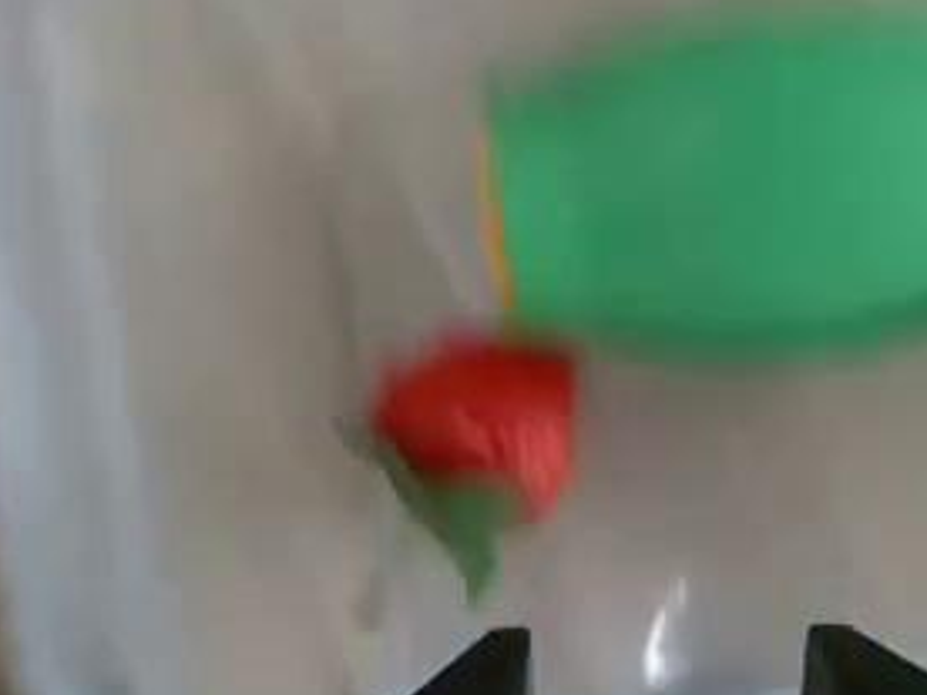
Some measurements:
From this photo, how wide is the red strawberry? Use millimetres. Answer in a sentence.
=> The width of the red strawberry is 30 mm.
